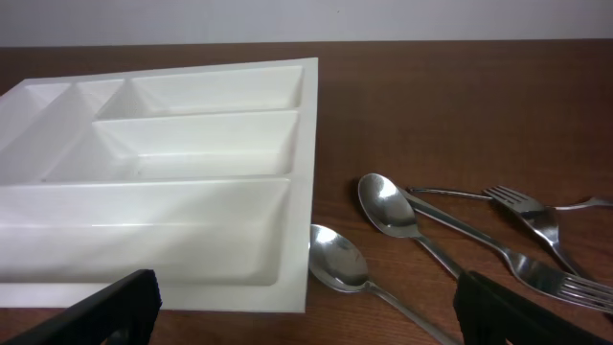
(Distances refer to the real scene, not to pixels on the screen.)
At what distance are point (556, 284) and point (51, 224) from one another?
1.464ft

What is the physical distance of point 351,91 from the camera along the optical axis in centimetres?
44.4

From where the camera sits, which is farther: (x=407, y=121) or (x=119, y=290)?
(x=407, y=121)

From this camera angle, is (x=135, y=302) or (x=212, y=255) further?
(x=212, y=255)

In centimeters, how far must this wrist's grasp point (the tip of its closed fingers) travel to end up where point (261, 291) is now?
10.2

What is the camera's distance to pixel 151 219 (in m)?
0.296

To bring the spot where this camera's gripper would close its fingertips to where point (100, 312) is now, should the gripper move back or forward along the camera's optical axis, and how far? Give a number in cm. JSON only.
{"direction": "back", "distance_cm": 2.6}

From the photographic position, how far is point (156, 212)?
0.290 m

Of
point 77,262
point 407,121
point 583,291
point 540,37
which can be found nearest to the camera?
point 583,291

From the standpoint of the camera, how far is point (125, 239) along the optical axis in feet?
0.947

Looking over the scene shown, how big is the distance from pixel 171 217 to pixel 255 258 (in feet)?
0.309

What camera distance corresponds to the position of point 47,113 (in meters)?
0.385

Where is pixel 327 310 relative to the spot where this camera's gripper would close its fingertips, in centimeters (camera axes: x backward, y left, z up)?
(-13.3, -1.7, -6.7)

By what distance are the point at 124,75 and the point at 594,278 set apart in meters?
0.554

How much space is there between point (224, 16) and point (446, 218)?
535mm

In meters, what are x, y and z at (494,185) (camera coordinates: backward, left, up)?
(-0.299, -0.185, -0.014)

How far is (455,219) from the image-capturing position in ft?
0.894

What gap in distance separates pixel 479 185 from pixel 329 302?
0.610ft

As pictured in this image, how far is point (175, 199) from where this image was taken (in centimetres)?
28.0

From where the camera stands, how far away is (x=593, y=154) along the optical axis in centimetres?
31.6

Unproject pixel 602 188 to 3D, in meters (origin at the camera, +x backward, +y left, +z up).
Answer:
(-0.284, -0.276, -0.016)

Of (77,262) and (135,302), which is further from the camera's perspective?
(77,262)

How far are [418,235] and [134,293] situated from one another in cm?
23.4

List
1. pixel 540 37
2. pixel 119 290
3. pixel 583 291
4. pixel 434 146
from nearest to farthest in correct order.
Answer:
pixel 119 290, pixel 583 291, pixel 434 146, pixel 540 37

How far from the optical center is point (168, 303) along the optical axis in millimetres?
185

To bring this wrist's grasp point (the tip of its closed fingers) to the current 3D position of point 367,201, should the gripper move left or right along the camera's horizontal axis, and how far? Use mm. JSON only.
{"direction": "right", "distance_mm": 57}

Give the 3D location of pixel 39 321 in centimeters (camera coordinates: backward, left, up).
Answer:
(-24.0, 20.6, -11.7)
